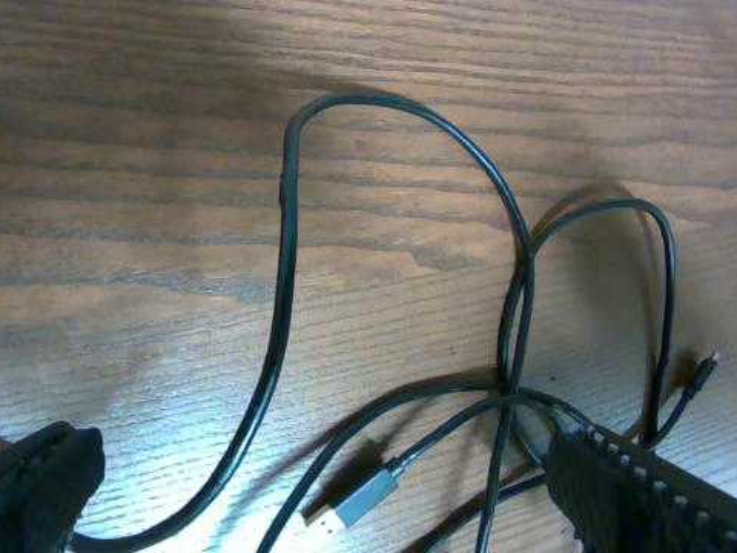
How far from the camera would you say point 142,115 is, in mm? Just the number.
170

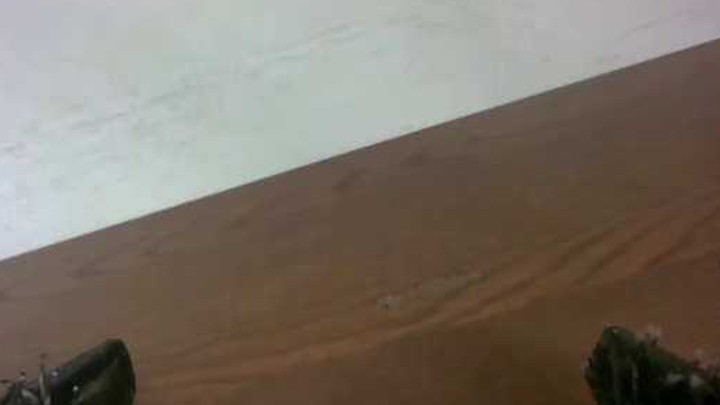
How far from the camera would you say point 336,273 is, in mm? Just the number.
401

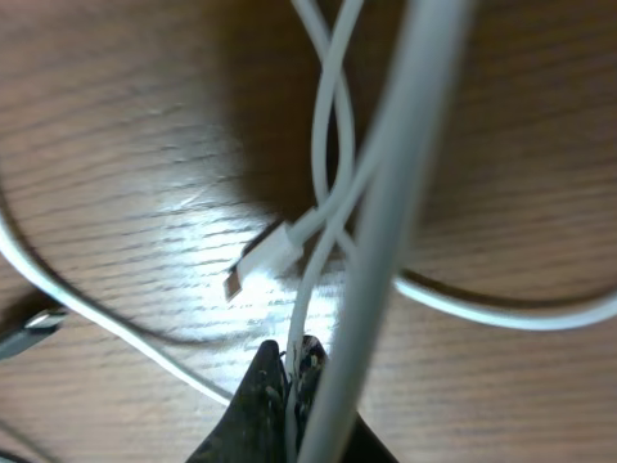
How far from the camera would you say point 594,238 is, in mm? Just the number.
106

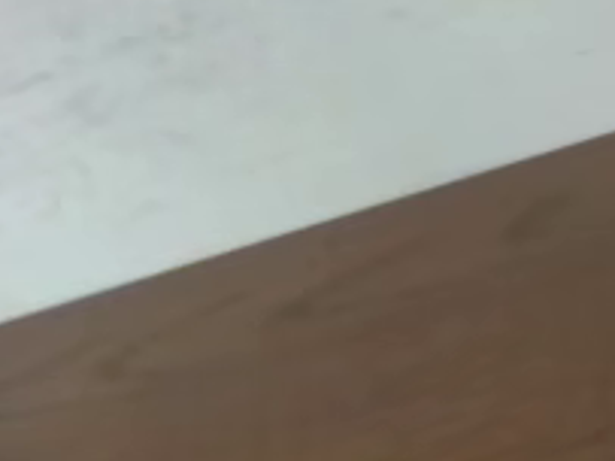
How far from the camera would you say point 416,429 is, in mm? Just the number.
408

